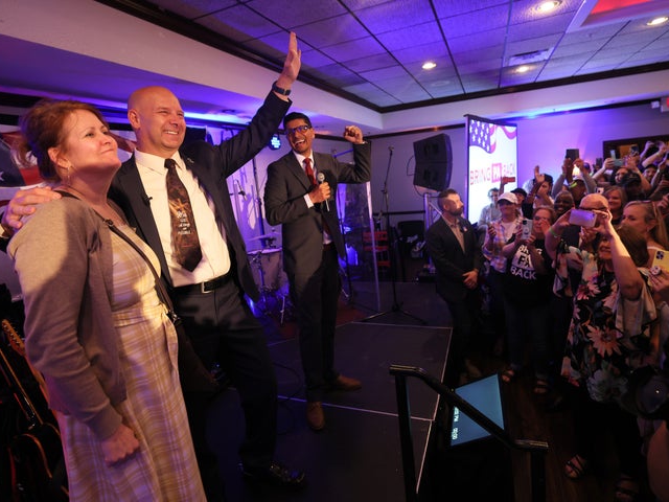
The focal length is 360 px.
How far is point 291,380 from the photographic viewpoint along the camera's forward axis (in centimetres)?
308

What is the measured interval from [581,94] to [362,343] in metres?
6.87

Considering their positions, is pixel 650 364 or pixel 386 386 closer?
pixel 650 364

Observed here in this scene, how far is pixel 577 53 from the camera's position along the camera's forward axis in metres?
5.27

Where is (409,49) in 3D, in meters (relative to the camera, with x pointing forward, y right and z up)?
(4.59, 0.98, 2.61)

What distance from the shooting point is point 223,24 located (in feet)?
11.3

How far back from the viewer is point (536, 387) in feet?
9.45

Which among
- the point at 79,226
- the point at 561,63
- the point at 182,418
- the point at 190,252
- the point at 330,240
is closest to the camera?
the point at 79,226

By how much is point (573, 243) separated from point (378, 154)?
766cm

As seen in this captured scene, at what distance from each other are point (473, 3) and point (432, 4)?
1.37 ft

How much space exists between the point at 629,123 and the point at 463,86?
3.99 meters

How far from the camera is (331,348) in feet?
8.73

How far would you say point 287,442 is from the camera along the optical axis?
2.27 metres

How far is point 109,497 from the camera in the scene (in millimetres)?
1067

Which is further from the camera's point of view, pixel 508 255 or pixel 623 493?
pixel 508 255

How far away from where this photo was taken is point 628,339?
5.62 feet

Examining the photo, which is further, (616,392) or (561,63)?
(561,63)

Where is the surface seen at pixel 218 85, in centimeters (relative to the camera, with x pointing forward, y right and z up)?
(370, -118, 171)

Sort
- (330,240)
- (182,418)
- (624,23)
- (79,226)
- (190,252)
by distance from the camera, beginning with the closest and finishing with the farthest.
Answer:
1. (79,226)
2. (182,418)
3. (190,252)
4. (330,240)
5. (624,23)

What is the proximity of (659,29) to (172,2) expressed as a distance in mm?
5843

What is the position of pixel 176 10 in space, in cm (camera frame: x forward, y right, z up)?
(312, -137, 208)

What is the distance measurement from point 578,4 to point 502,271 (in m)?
3.03

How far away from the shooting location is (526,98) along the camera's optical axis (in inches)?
282
